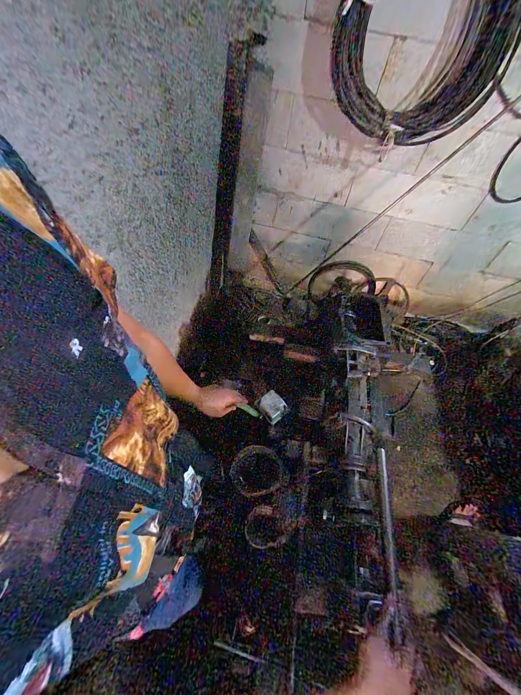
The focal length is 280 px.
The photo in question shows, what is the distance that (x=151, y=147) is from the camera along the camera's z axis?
0.794 m

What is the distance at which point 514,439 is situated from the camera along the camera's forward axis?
4.116ft

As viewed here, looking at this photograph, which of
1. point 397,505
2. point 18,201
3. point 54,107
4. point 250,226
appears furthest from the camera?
point 250,226

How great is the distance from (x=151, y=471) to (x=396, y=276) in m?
1.689

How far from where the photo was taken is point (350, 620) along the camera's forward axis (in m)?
0.517

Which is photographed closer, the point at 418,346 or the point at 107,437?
the point at 107,437

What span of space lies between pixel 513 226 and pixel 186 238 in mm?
1490

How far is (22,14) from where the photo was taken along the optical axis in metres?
0.431

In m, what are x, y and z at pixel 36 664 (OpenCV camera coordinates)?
(-0.156, 0.221, 0.195)

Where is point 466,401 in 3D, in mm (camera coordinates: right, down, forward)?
(1048, 274, 1422)

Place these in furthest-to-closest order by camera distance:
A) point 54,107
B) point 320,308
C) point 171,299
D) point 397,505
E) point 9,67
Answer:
point 397,505 → point 171,299 → point 320,308 → point 54,107 → point 9,67

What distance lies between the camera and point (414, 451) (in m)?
1.366

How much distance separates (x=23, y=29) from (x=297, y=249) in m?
1.372

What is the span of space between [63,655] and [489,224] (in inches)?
72.48

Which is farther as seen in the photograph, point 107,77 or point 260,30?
point 260,30

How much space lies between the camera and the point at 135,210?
0.801 metres

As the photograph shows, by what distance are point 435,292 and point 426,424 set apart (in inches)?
30.70

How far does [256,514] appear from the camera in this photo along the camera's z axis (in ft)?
2.154

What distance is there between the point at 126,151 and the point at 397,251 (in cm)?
135.4

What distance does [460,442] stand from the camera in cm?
133.5

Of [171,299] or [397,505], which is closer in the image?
[171,299]

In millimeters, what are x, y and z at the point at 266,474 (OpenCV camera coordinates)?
(15, 318, 700)

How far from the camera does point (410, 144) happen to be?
107.7 centimetres
